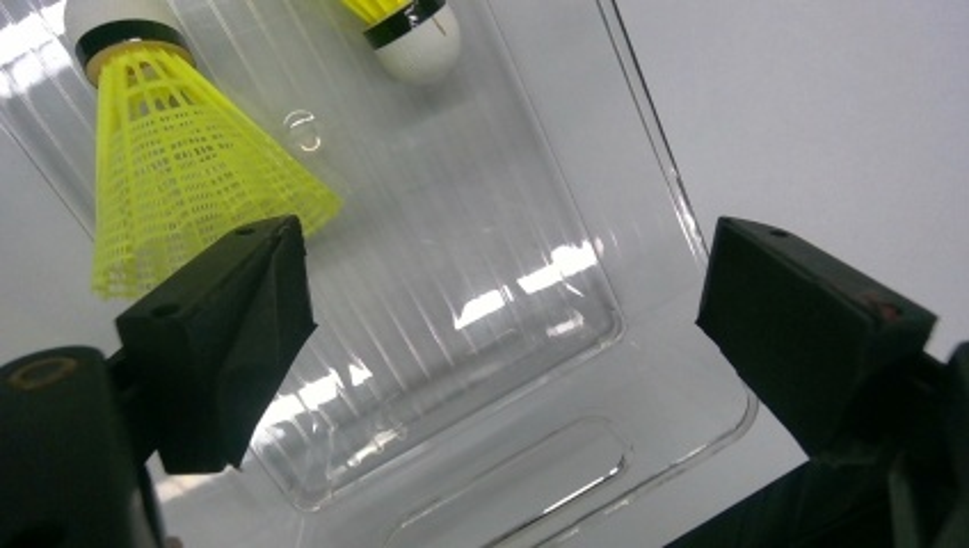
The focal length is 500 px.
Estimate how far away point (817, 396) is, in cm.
7.5
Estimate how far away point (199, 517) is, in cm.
18.8
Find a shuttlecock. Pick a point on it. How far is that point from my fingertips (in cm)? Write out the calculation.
Where the fingertips would meet: at (506, 252), depth ≈ 10.8 cm
Shuttlecock: at (412, 33), depth ≈ 14.0 cm
Ahead = object depth - fingertip depth = 14.0 - 10.8 = 3.2 cm
Right of the fingertips ≈ -2.5 cm
Down from the fingertips ≈ -6.4 cm
Straight-line distance = √(ahead² + right² + down²) = √(3.2² + (-2.5)² + (-6.4)²) = 7.6 cm
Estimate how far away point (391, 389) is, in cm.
19.4
